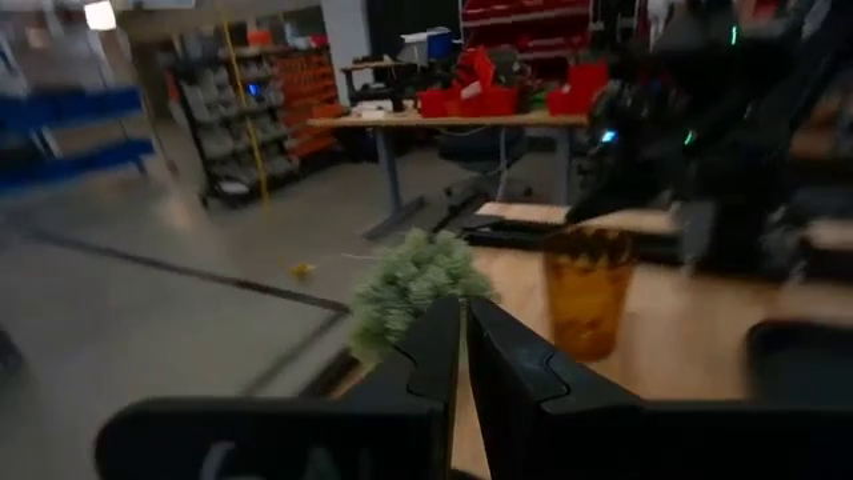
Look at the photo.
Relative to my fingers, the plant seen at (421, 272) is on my left.
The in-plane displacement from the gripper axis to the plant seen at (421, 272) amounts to 0.02 m left and 0.09 m down.
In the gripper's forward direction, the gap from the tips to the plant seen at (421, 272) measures 0.24 m.
